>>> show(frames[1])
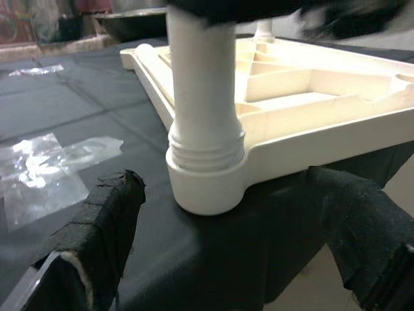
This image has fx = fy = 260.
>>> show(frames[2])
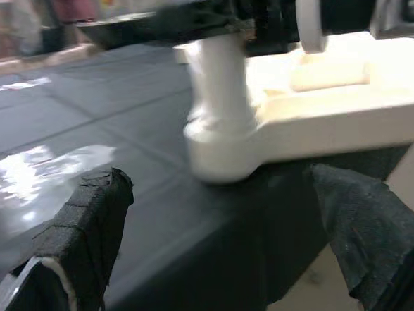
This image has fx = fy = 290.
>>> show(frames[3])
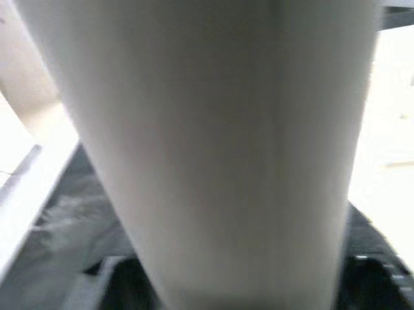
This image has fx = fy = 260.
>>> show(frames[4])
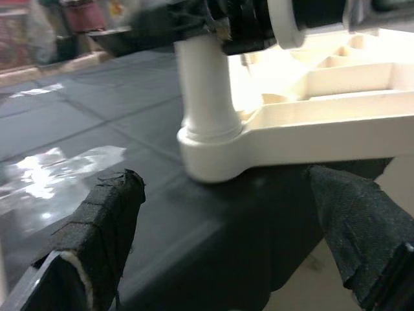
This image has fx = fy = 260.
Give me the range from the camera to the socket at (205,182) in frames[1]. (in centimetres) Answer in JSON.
{"result_cm": 16.9}
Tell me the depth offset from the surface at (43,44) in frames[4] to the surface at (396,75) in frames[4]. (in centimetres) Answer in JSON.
{"result_cm": -75.7}
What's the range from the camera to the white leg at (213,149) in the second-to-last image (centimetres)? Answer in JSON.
{"result_cm": 4.5}
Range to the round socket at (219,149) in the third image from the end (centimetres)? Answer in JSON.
{"result_cm": 22.0}
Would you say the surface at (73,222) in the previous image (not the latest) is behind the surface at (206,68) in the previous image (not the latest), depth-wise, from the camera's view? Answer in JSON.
{"result": true}
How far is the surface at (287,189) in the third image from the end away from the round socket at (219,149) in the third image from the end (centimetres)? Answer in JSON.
{"result_cm": 6.9}
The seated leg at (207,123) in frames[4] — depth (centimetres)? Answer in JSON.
{"result_cm": 20.7}
